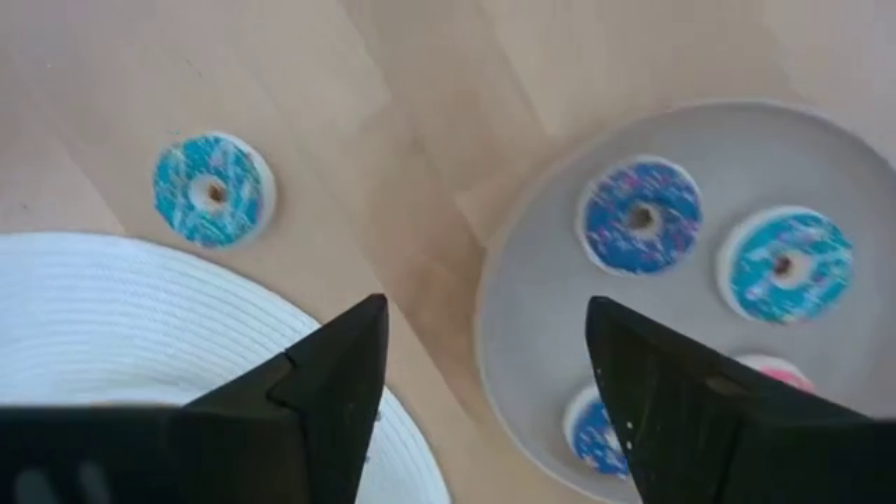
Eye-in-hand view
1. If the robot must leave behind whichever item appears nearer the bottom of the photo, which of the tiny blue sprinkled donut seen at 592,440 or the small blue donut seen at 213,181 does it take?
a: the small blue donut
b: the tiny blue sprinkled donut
a
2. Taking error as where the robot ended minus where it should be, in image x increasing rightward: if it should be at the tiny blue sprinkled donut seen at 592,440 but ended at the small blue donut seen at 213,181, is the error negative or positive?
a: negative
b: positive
a
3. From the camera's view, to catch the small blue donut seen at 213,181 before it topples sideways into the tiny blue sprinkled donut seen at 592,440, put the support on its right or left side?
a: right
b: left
a
